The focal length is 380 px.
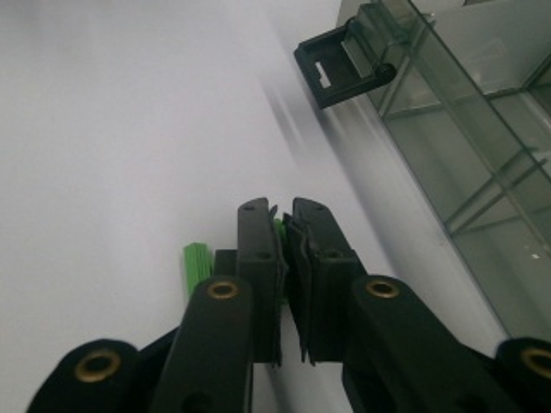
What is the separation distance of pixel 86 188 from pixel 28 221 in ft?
0.066

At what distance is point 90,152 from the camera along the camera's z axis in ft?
0.413

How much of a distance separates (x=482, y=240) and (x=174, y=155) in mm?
98

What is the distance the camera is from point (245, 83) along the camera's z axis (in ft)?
0.486

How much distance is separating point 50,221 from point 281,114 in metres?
0.088

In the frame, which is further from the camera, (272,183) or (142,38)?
(142,38)

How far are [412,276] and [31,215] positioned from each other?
11.9 centimetres

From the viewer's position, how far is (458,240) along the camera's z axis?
4.61 inches

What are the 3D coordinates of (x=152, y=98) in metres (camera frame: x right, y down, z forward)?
(-0.047, -0.041, 0.140)

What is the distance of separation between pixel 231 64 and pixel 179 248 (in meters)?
0.083

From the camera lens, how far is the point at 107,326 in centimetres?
9.9

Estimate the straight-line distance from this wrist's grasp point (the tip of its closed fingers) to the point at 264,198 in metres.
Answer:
0.019

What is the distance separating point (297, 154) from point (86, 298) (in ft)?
0.267

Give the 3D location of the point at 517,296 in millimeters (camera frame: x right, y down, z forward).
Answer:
(62, 23, 100)

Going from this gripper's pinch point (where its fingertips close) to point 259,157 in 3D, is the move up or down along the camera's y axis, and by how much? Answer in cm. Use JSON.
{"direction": "up", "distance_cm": 2.4}

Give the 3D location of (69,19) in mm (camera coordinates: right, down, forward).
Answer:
(-91, -83, 158)

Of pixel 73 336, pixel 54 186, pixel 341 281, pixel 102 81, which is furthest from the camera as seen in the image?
pixel 102 81

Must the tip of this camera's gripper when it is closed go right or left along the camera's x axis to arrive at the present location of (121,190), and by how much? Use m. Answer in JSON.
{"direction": "left", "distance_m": 0.051}

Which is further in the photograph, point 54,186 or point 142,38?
point 142,38

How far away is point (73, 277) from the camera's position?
10.4cm

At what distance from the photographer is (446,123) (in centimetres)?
10.6

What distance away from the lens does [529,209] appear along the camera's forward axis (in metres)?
0.088

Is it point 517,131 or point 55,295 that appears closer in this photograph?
point 55,295

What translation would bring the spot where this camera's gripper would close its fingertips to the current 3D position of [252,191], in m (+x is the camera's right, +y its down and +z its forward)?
(-0.009, -0.011, 0.011)

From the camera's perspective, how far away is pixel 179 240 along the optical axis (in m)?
0.113

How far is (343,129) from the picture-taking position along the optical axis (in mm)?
140

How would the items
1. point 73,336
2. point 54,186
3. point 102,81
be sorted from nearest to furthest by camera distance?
point 73,336 < point 54,186 < point 102,81
